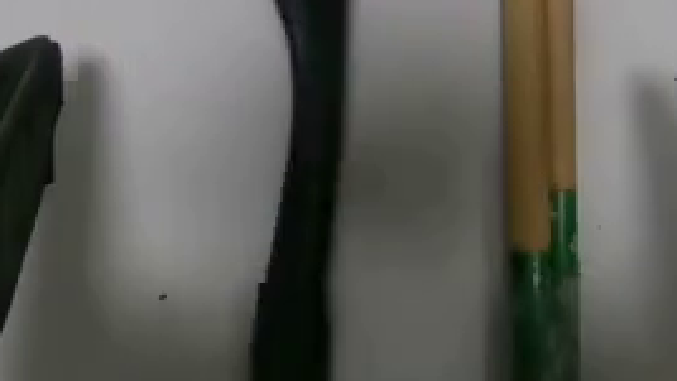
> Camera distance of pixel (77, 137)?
Approximately 148 mm
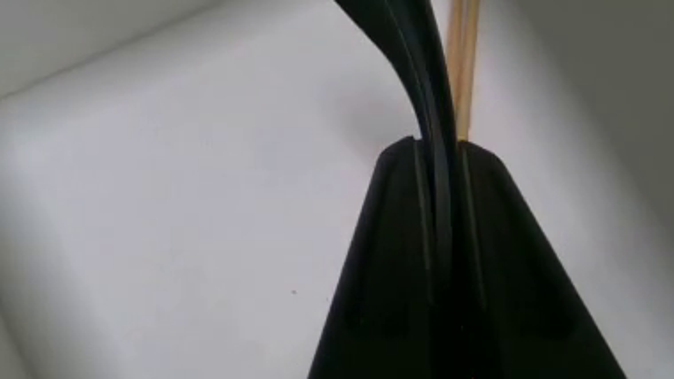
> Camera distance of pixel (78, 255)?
Approximately 258 mm
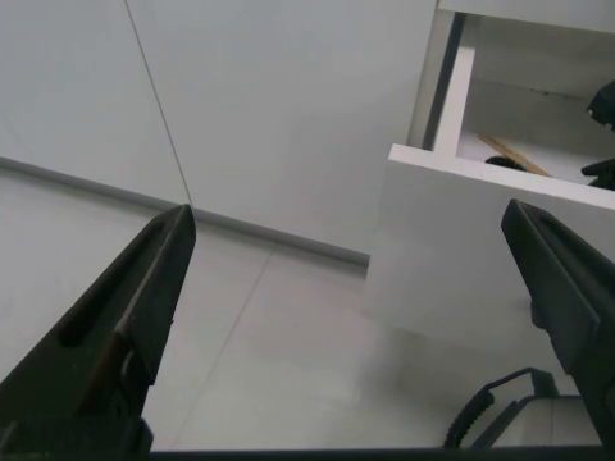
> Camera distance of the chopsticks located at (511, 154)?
Approximately 553 mm
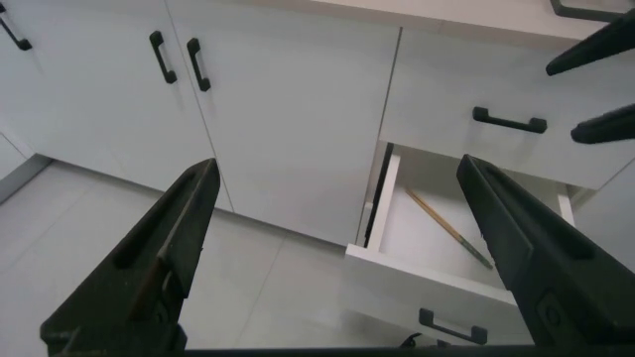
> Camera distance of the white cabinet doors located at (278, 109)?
Approximately 653 mm
